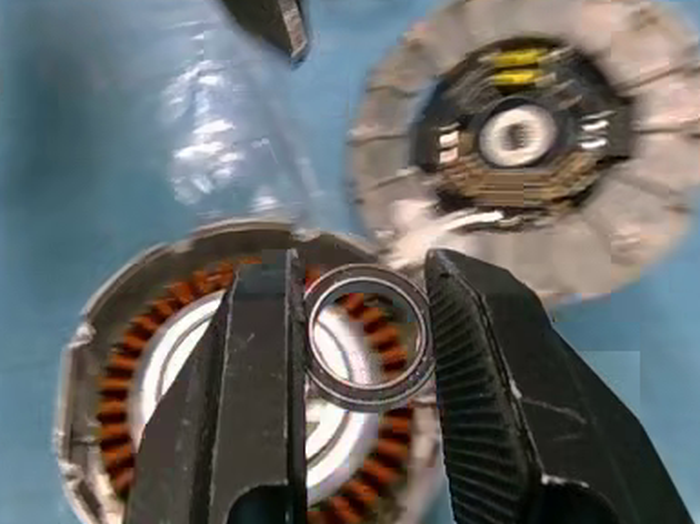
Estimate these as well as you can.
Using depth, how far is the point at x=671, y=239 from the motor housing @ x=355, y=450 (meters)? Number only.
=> 0.085
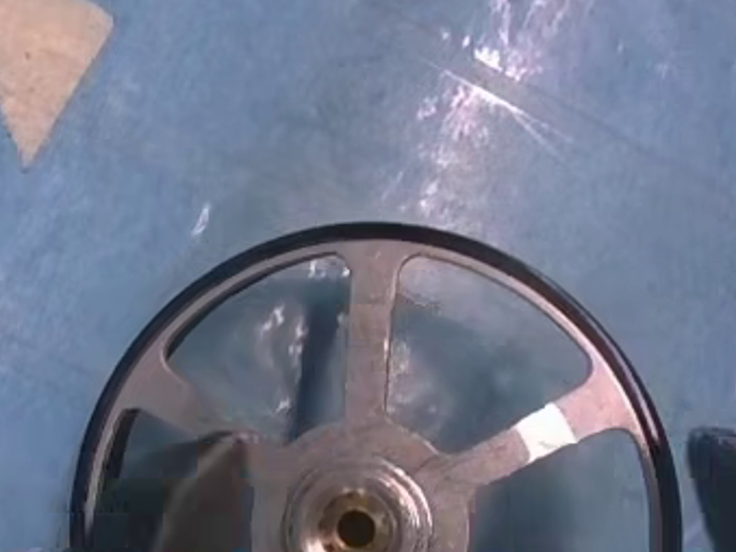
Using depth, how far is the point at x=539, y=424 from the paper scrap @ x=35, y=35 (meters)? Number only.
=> 0.103
